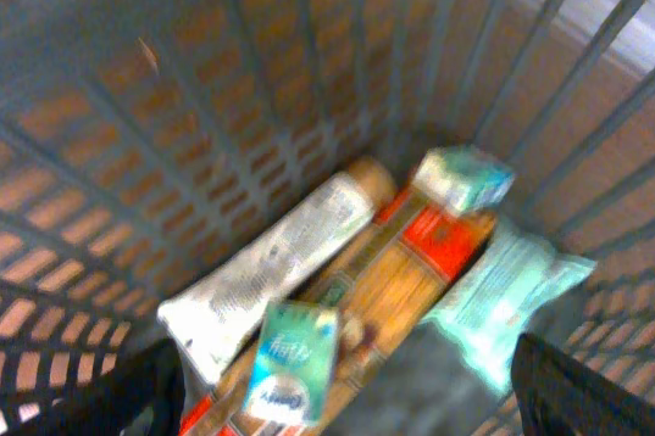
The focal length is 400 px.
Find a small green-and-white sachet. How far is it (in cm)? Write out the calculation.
Pixel: (290, 362)
Endpoints: (254, 354), (332, 374)
Size in the image = sqrt((332 - 254)^2 + (374 - 354)^2) = 81 px
Real size: about 5.5 cm
Distance from the camera = focal length * real size / size in the image = 400 * 5.5 / 81 = 27.2 cm
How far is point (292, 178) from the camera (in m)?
0.327
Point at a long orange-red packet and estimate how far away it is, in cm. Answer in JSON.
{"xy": [404, 272], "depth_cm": 31.2}
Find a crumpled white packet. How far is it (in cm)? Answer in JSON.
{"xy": [275, 261], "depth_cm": 32.1}
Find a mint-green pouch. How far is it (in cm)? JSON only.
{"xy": [509, 296], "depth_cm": 30.1}
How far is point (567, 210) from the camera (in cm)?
32.4
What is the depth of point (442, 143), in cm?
37.6
